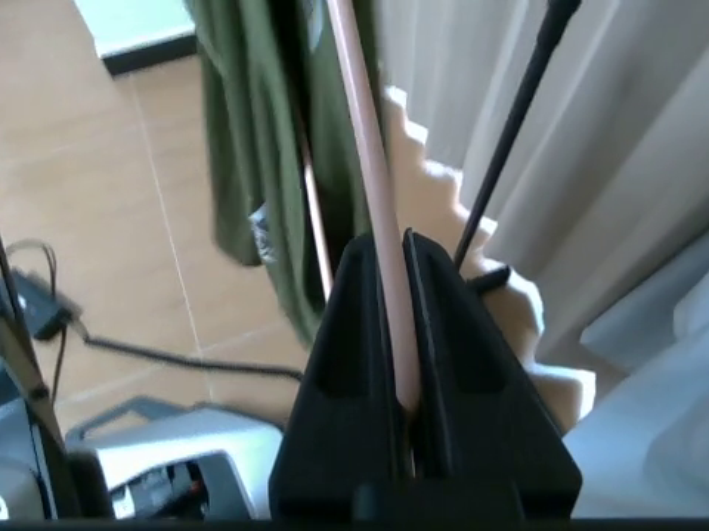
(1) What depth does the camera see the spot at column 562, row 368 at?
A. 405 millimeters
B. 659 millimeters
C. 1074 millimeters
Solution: C
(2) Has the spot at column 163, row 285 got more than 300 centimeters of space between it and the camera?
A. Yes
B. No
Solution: B
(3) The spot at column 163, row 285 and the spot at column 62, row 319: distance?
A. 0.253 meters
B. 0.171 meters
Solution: A
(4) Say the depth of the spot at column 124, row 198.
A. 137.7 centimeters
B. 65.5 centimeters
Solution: A
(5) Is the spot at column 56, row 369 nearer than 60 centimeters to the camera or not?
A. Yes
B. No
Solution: B
